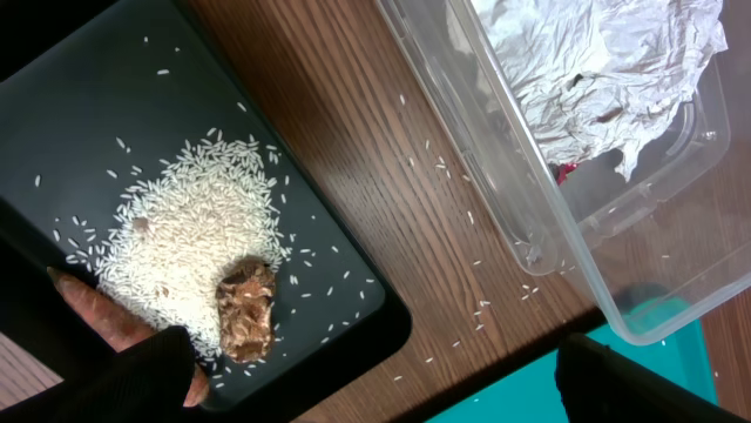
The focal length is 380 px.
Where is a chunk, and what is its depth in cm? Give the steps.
Pixel: (248, 308)
Edge pixels: (245, 259), (245, 362)
Apparent size = 362 - 259 = 103 px
True size ~ 7.1 cm
Distance = focal length * true size / apparent size = 380 * 7.1 / 103 = 26.2 cm
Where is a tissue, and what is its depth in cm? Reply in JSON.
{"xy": [587, 59], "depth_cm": 22.2}
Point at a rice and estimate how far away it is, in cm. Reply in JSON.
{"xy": [189, 236], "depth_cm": 24.4}
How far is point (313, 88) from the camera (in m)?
0.236
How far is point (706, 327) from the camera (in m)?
0.364
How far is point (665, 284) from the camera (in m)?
0.229
